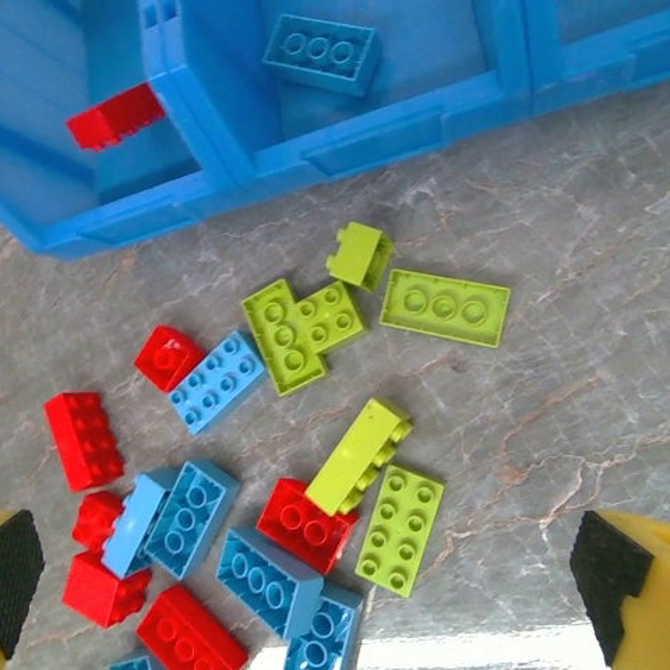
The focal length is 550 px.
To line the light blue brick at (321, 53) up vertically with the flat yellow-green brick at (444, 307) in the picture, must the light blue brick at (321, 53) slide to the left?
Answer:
no
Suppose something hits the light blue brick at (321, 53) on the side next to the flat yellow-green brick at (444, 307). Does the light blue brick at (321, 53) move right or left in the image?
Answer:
left
